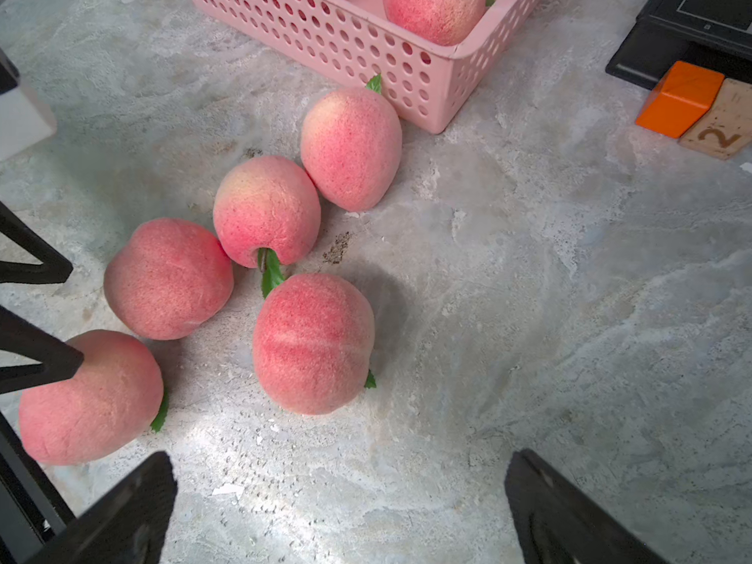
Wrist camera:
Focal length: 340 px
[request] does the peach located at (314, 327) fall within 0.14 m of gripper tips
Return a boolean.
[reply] True
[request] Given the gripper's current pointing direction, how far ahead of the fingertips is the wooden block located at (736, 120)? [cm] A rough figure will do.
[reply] 17 cm.
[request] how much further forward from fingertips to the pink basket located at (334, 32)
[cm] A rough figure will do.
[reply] 25 cm.
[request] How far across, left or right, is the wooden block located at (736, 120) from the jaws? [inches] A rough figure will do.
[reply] 10 in to the right.
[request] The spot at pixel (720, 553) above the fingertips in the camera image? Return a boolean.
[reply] False.
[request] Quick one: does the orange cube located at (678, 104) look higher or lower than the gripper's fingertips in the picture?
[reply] Higher.
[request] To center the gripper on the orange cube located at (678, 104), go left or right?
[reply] Right.
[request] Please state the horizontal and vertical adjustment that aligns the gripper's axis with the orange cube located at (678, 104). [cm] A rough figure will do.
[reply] 23 cm to the right; 8 cm up.
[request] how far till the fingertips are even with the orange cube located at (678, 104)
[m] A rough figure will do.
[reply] 0.19 m.
